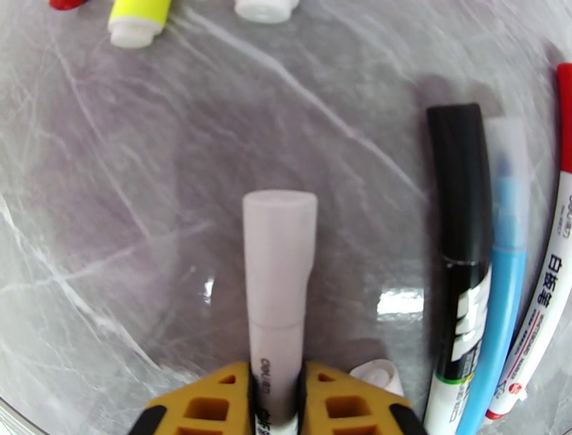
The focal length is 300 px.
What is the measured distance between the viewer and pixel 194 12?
6.2cm

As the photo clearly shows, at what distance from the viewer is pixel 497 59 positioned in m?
0.058

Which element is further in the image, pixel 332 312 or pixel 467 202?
pixel 332 312

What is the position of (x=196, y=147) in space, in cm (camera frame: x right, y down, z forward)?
(-2.1, -2.0, 7.3)

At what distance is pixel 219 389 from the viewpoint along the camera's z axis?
7.1 centimetres

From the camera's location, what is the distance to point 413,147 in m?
0.069

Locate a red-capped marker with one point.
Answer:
[554,287]

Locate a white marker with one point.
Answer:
[276,343]

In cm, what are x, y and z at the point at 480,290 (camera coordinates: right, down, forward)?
(5.3, 1.7, 6.5)

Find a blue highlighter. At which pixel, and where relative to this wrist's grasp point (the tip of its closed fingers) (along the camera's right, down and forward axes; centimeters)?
(509, 272), offset (6.2, -3.5, -2.7)

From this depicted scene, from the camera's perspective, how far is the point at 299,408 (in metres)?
0.076

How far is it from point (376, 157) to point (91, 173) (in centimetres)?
8.2

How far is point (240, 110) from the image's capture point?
0.070 meters

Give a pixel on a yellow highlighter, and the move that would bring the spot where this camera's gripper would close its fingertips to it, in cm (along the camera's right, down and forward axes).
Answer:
(140, 18), offset (-3.6, -9.9, -3.8)

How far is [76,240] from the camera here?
0.274 ft

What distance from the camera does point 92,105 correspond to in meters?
0.070

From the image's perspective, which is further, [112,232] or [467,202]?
[112,232]

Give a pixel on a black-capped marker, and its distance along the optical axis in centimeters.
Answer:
[457, 214], 6.2 centimeters

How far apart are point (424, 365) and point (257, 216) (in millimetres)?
81

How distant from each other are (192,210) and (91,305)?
0.059m
